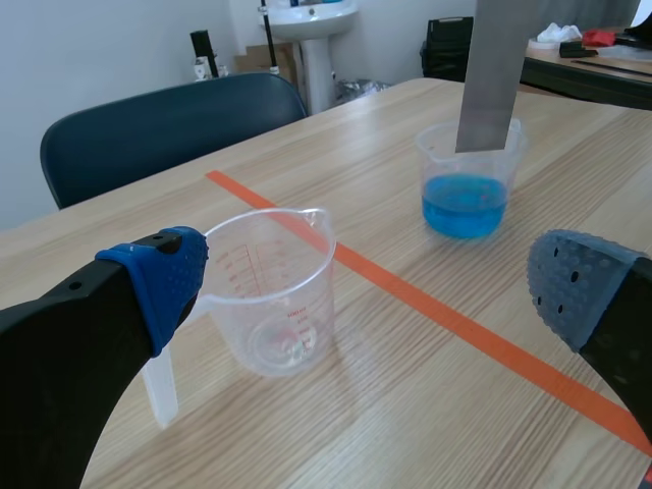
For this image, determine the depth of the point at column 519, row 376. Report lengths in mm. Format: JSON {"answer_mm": 256}
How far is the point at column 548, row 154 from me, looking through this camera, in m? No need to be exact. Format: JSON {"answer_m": 0.51}
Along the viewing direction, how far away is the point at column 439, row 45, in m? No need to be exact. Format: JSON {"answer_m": 2.28}
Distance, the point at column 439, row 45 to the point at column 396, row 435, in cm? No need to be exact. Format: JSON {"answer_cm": 250}
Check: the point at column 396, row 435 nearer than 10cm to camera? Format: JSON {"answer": false}
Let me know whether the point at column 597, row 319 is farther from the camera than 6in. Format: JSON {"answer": false}
